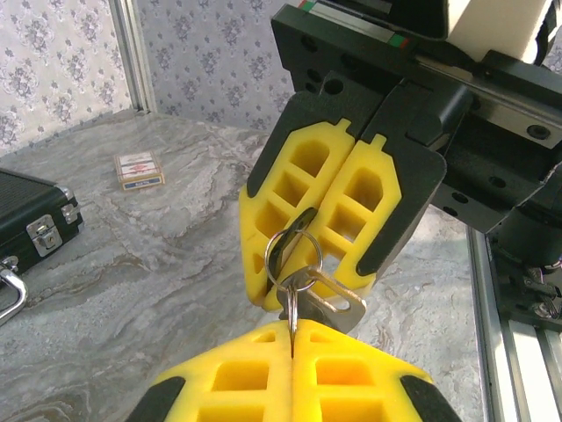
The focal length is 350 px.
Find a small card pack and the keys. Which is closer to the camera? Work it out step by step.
Small card pack: pixel (140, 170), depth ≈ 50.2 cm
Keys: pixel (340, 301), depth ≈ 10.5 cm
Comparison: 10.5 < 50.2
Closer: keys
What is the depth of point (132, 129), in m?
0.671
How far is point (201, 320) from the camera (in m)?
0.314
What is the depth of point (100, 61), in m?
0.722
